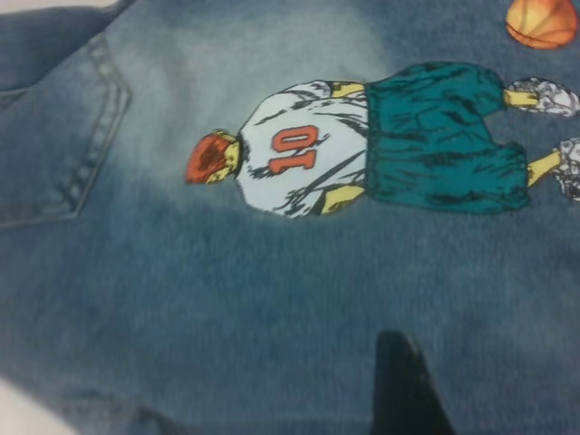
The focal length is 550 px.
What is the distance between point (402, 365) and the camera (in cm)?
10.8

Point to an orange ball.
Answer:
[542, 20]
